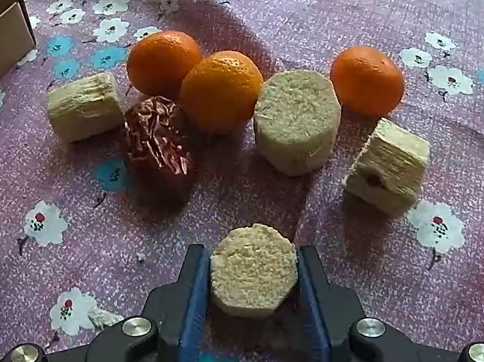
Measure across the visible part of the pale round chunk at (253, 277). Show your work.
Real size ≈ 3.0 cm
Edge pixels: (253, 224), (253, 318)
Apparent size = 318 - 224 = 94 px
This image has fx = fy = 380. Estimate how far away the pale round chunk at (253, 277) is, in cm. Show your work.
Depth = focal length * real size / apparent size = 380 * 3.0 / 94 = 12.1 cm
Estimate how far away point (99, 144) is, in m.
0.162
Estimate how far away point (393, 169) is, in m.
0.120
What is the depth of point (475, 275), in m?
0.123
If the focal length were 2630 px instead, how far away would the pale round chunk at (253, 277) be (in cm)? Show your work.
Depth = focal length * real size / apparent size = 2630 * 3.0 / 94 = 83.9 cm
